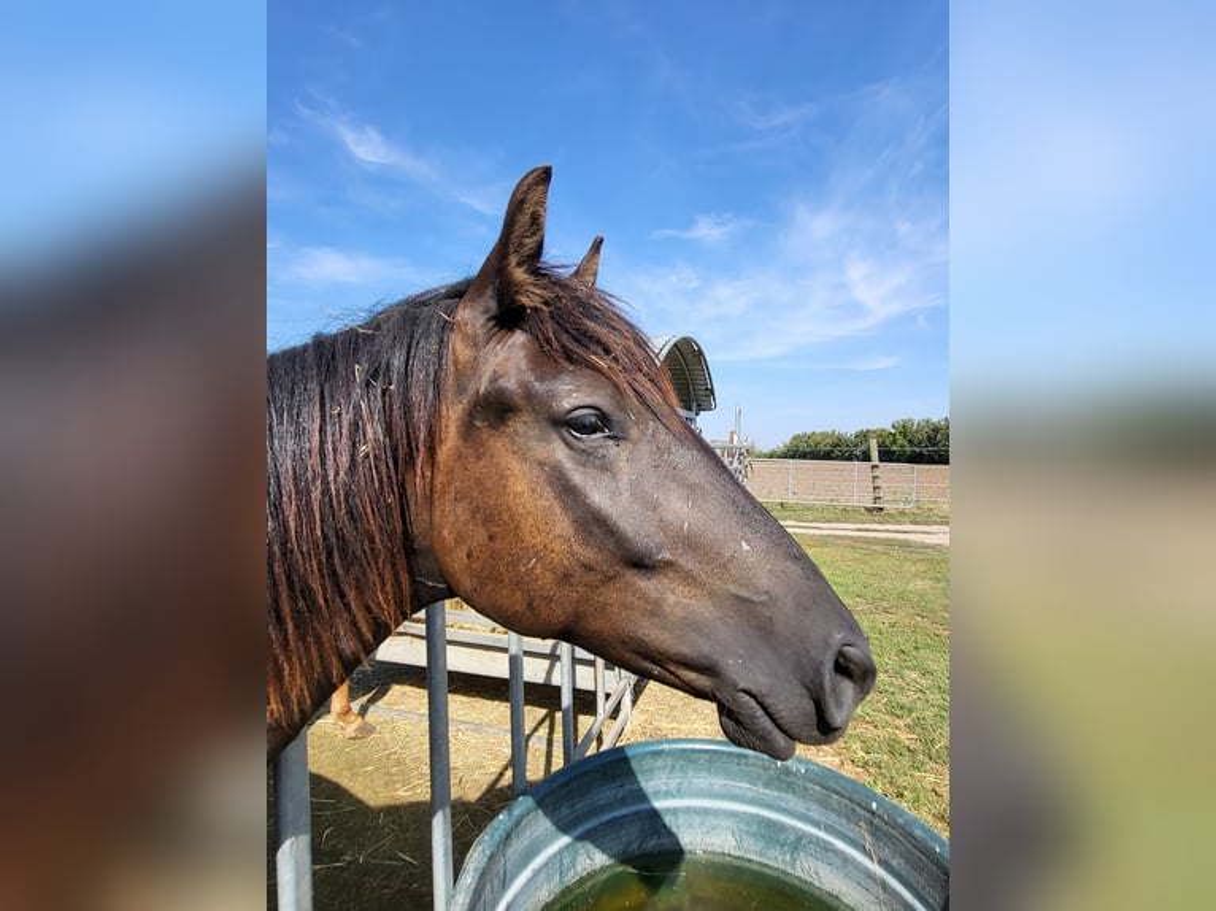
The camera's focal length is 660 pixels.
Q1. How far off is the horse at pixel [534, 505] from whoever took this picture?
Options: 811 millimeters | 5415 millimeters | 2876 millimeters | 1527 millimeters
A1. 811 millimeters

